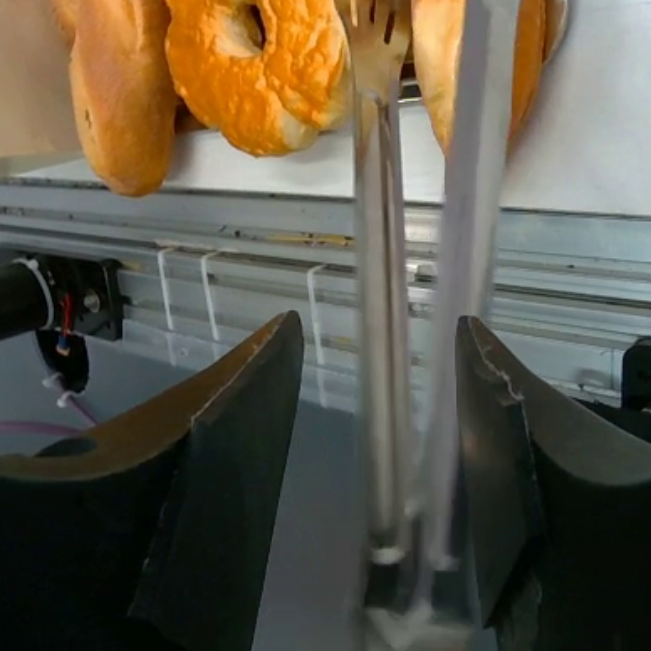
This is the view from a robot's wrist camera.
Is the doughnut at [257, 51] inside a full-height crop that spans from the image's right edge to the gripper?
Answer: No.
Annotating this image, I draw a line starting at the doughnut at [257, 51] and ending at the gripper. Does it head right or left?
Answer: Right.
